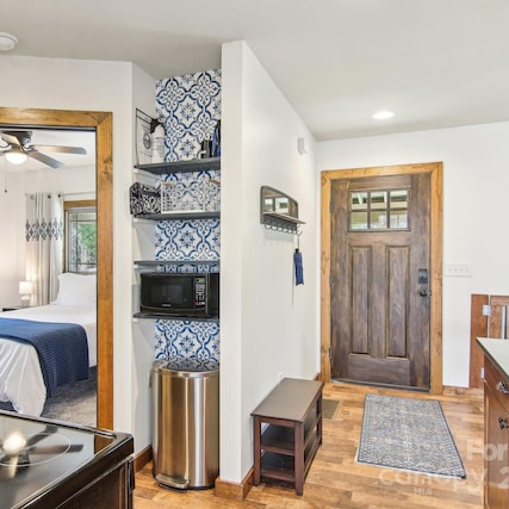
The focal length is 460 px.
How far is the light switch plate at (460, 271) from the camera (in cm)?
408.6
